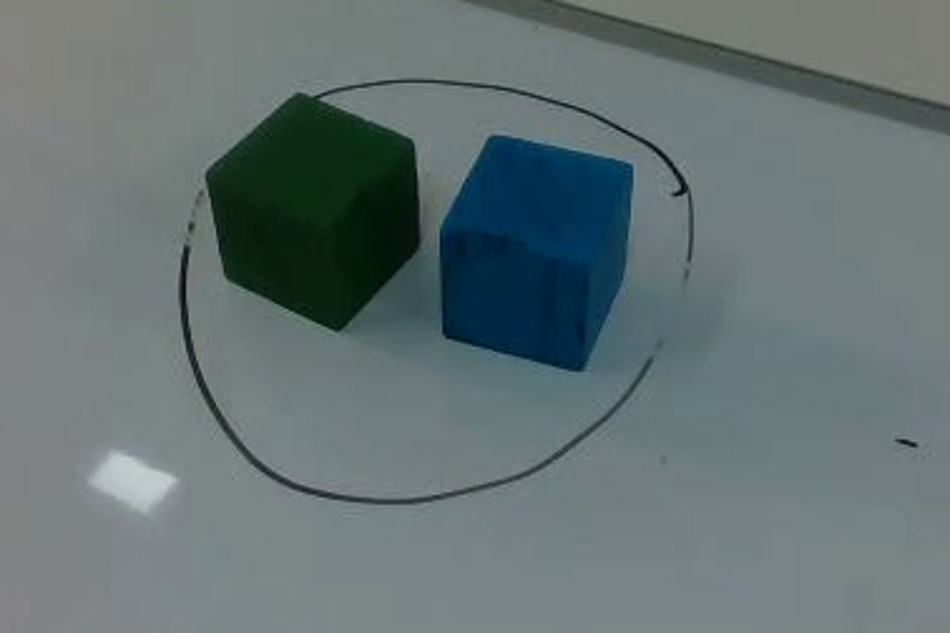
Estimate the green cube at <315, 204>'s real width, not how big it looks in the image. (in metres)
Around 0.073 m, I'd say.

